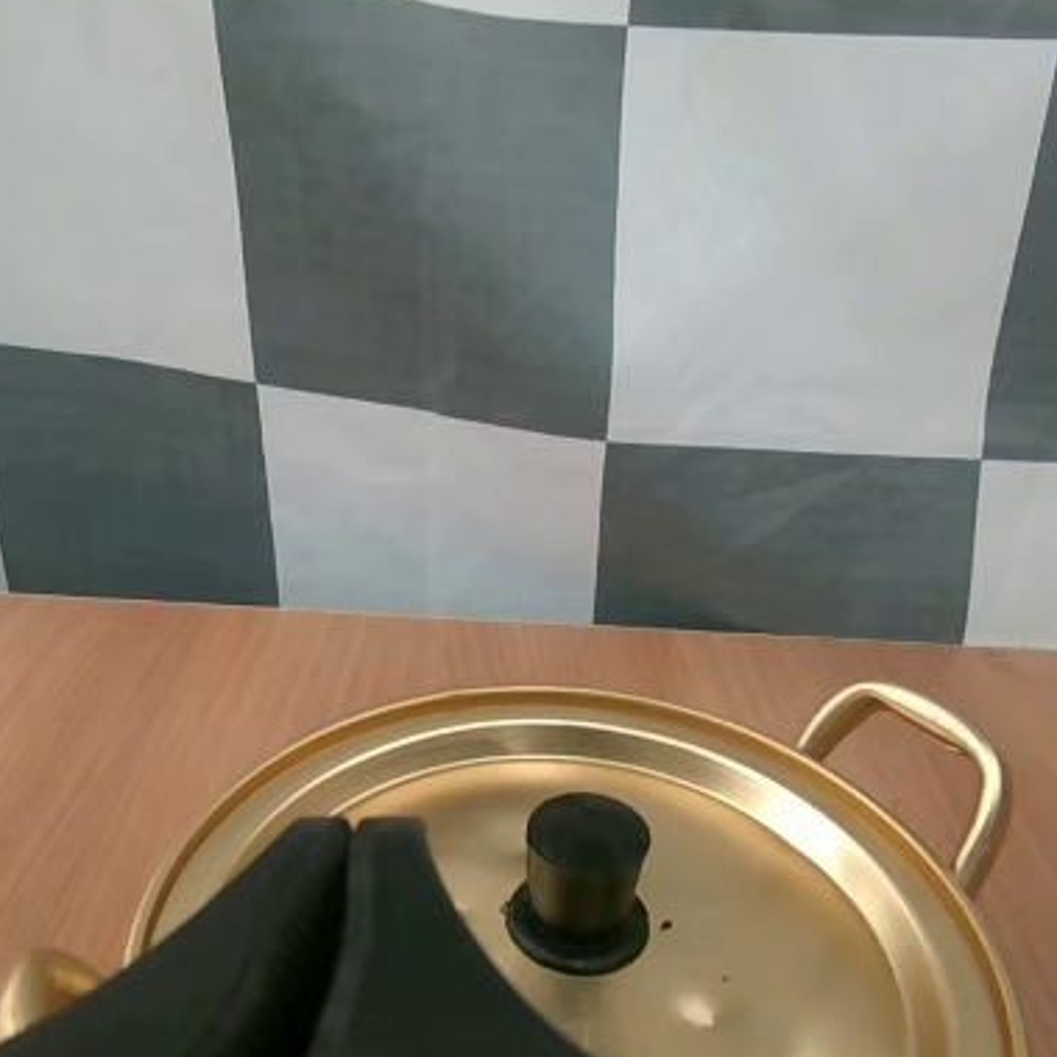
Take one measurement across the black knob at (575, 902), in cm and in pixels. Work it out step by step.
Actual size: about 3.5 cm
Edges: (574, 971), (579, 793)
Size in the image = sqrt((579 - 574)^2 + (971 - 793)^2) = 178 px
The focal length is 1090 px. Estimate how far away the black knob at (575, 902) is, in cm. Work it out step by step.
Depth = focal length * actual size / size in the image = 1090 * 3.5 / 178 = 21.4 cm
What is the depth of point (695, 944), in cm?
22.4
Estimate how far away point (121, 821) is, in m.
0.349
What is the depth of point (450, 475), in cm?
46.3
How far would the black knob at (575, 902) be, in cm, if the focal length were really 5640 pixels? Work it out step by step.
Depth = focal length * actual size / size in the image = 5640 * 3.5 / 178 = 110.9 cm
